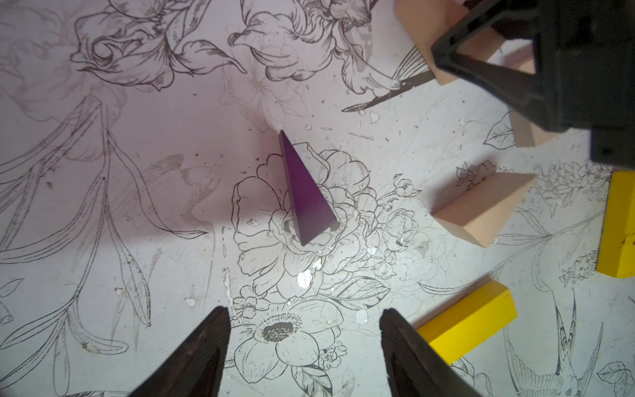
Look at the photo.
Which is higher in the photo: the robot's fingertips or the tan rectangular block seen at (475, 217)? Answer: the tan rectangular block seen at (475, 217)
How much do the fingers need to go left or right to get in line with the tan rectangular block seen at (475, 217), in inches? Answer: 4.5 in right
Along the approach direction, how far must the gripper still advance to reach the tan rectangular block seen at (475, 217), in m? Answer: 0.065 m
